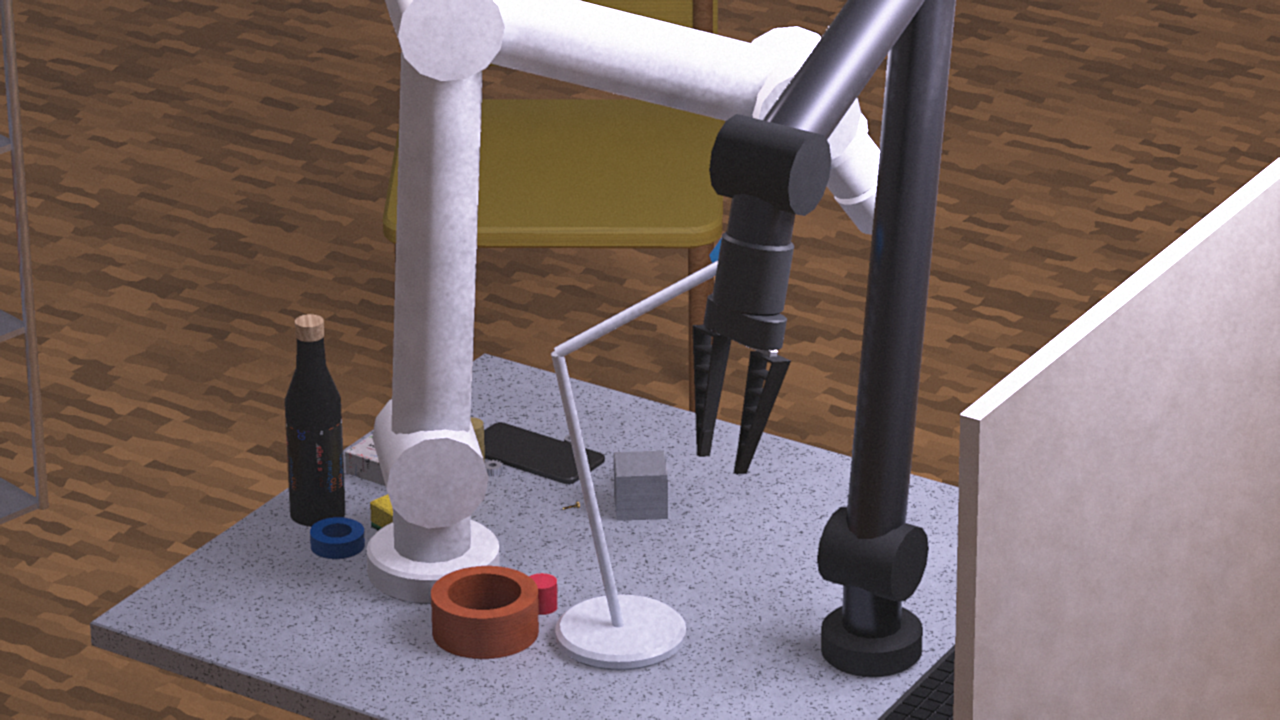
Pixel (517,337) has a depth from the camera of 7.06 meters.
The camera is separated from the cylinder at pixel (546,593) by 5.05 meters.
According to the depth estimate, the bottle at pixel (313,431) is 5.19 meters from the camera.
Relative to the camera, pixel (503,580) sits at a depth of 5.04 meters.
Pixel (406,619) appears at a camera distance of 5.06 meters.
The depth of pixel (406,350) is 4.99 meters.
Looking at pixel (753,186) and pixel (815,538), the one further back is pixel (815,538).
